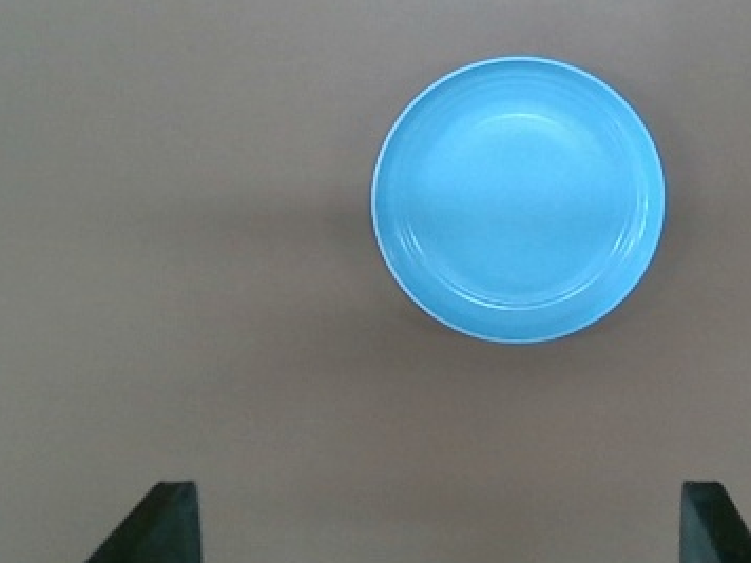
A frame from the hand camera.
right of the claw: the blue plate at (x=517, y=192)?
Yep

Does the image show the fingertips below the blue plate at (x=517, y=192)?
Yep

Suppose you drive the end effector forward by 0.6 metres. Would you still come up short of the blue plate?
Nope

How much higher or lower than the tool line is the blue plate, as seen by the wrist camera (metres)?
0.025 metres up

